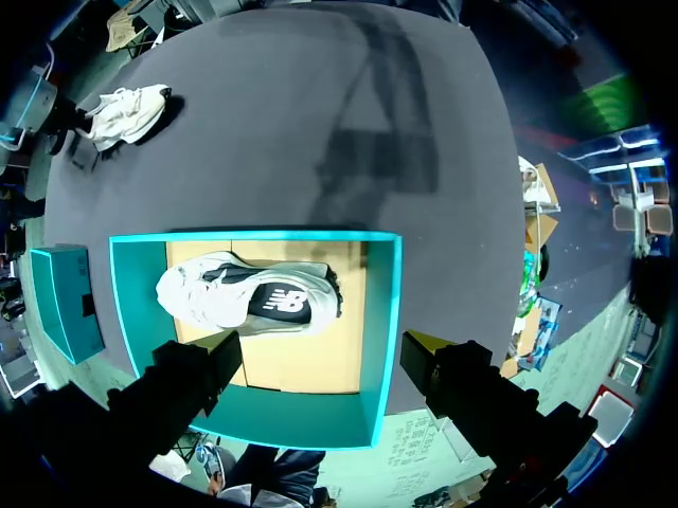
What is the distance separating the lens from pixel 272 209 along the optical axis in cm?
33.4

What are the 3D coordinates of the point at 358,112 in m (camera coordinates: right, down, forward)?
(0.046, -0.236, 0.322)

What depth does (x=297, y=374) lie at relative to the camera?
35.4 centimetres

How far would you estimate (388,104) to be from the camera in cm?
32.0

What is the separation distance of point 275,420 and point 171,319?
0.870 feet

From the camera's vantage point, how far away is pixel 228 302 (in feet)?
0.77

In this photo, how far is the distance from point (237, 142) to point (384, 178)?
25.0cm

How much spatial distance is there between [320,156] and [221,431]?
46.1 cm

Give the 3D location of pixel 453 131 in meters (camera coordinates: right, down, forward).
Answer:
(0.228, -0.226, 0.326)

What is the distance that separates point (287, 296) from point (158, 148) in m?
0.40

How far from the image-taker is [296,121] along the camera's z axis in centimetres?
32.1

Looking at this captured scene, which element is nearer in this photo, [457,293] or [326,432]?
[326,432]

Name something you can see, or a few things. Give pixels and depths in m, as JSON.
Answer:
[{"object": "shoebox", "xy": [389, 319], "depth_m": 0.216}]

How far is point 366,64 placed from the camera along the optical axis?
0.31 meters

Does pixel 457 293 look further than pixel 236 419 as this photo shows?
Yes

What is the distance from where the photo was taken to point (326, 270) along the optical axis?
0.32 m

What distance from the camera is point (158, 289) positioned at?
27.1 cm

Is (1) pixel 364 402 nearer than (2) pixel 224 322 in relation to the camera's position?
No
